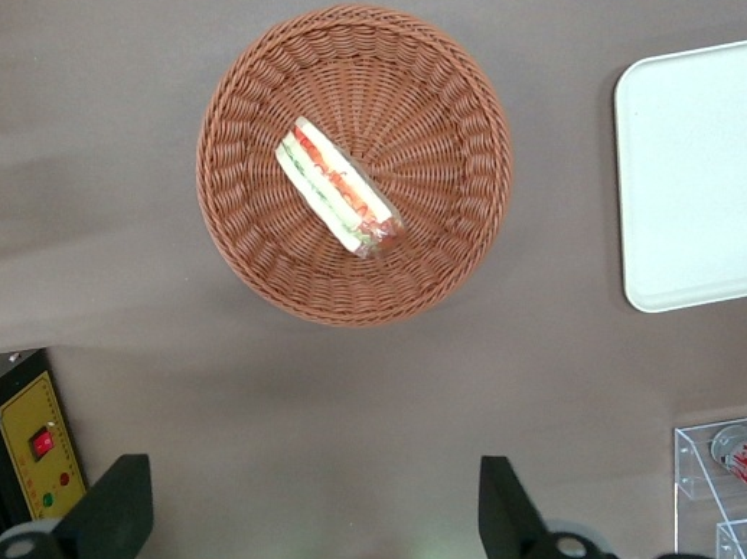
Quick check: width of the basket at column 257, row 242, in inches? 11.4 in
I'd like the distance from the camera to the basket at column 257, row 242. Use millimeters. 561 mm
